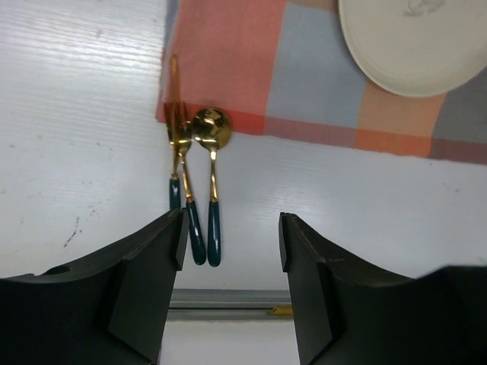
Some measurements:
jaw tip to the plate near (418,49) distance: 291 millimeters
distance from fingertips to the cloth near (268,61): 196 millimeters
